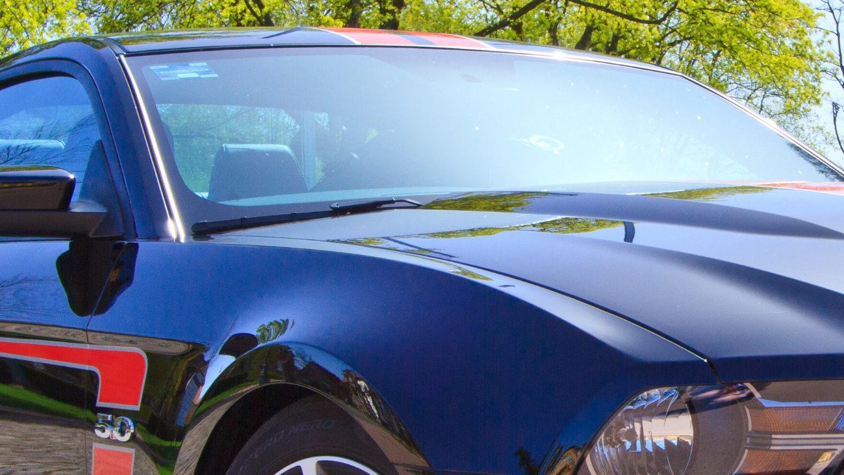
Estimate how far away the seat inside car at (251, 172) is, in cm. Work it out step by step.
Edges: (209, 181), (306, 181)
Actual size ~ 18.6 cm
Apparent size = 306 - 209 = 97 px
Focal length ~ 1810 px
Depth = focal length * actual size / apparent size = 1810 * 18.6 / 97 = 347.1 cm
